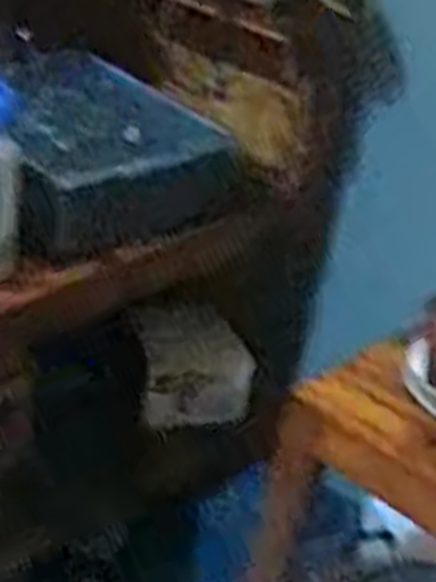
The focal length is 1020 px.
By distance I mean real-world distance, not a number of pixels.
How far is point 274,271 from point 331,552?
1.606 feet

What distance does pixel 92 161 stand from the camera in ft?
4.54

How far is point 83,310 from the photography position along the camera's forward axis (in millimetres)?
1332

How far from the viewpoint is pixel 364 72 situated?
153.6cm

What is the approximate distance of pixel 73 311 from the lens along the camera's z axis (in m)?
1.32

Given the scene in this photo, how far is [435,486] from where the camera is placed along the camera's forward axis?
109.3 centimetres

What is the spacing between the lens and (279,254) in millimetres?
1736

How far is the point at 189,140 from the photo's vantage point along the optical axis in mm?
1437

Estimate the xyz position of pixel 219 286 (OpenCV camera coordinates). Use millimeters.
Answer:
(2, -6, 1671)

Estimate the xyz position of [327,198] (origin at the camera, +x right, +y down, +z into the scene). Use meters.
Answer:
(0.175, -0.146, 1.724)

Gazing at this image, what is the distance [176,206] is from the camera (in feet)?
4.88

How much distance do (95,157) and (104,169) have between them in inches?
1.43

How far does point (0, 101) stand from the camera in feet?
4.05

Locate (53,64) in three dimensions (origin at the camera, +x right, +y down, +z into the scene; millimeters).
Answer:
(-222, -301, 1410)
